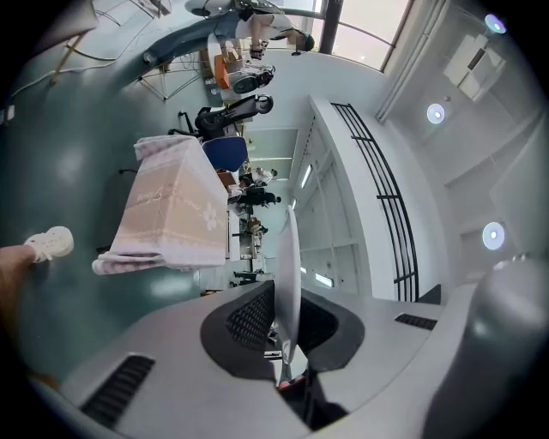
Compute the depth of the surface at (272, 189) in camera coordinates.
Estimated at 18.1 feet.
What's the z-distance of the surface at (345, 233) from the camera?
It's about 8.3 feet away.
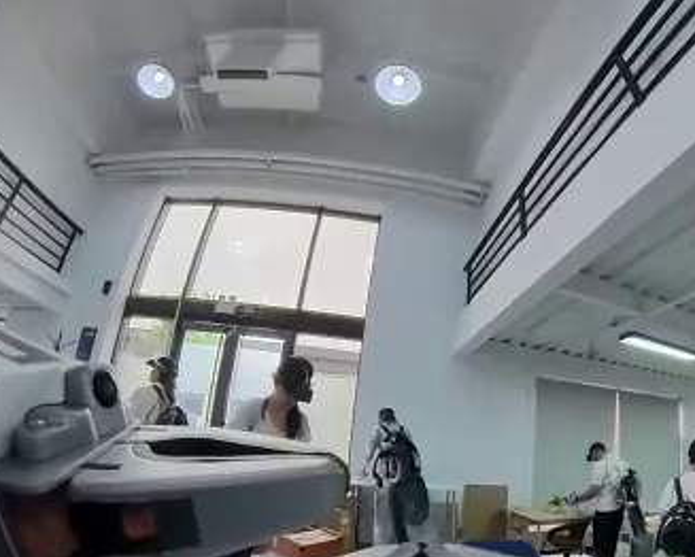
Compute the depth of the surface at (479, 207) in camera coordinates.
Estimated at 15.2 feet.
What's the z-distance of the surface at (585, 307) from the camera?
It's about 8.3 feet away.
